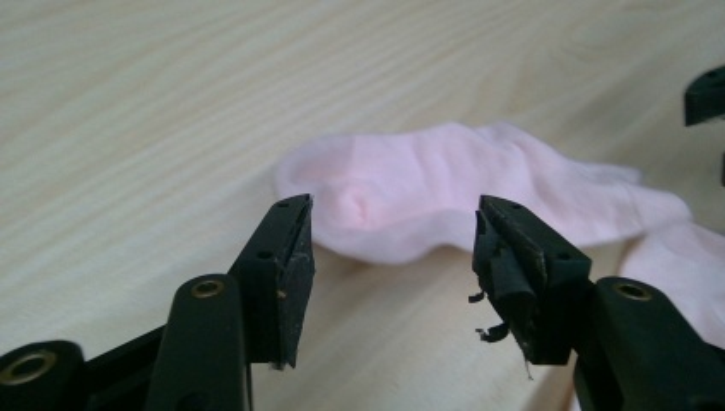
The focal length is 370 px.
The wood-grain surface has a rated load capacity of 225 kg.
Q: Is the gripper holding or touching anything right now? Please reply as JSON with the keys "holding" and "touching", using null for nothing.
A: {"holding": null, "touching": null}
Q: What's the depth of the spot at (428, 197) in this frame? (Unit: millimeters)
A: That's 174 millimeters.
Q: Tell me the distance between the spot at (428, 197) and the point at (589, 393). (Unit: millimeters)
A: I'd say 116 millimeters.
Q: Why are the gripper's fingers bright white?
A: They aren't white; they're black.
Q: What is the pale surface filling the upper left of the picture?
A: A light wood-grain surface
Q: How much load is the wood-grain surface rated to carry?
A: 225 kg
